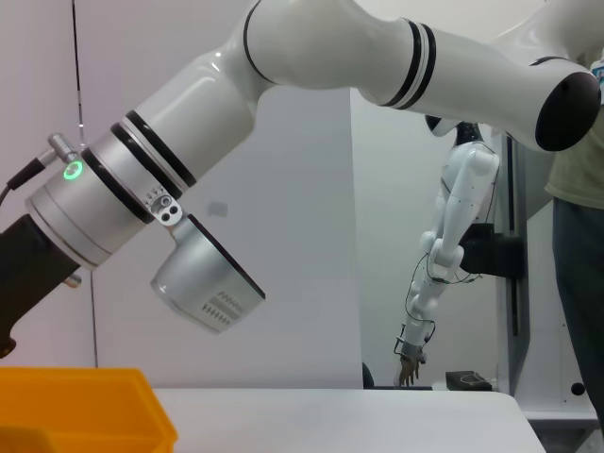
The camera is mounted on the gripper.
**If I'm looking through this camera, how far away is pixel (446, 285) (m)? Digits only.**
1.90

**pixel (359, 158) further from lens than pixel (434, 299)**
Yes

**I want to know how far pixel (315, 350) is from the camera. In m, please. Digits only.**
0.84

**Using depth, how far is pixel (446, 285) from pixel (207, 50) (m)? Digits only.**
1.32

